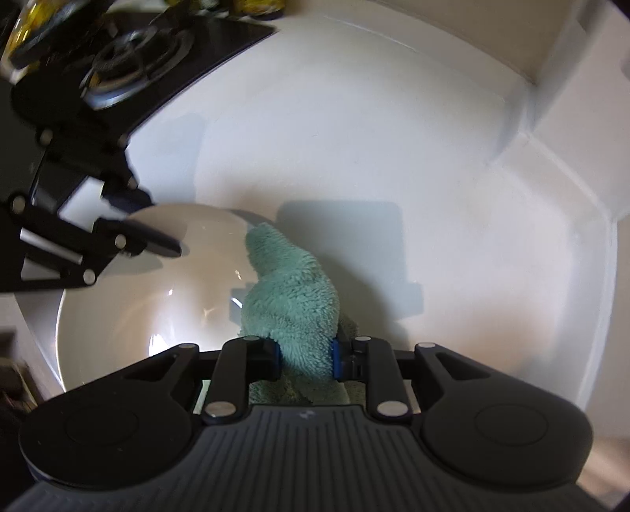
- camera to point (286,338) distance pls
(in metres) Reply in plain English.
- Measured from the camera, point (286,338) is 0.109 m away.
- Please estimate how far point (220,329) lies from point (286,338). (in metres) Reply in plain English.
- A straight line from point (220,329) to point (286,338) would be 0.119 m long.
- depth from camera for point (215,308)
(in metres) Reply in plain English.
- From where the picture was taken, point (215,308) is about 0.205 m away.
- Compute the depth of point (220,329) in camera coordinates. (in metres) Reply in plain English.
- Relative to the camera, point (220,329) sits at a depth of 0.203 m.
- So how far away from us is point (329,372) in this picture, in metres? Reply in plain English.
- In this image, the depth of point (329,372) is roughly 0.104 m.
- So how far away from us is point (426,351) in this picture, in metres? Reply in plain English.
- The camera sees point (426,351) at a depth of 0.084 m.
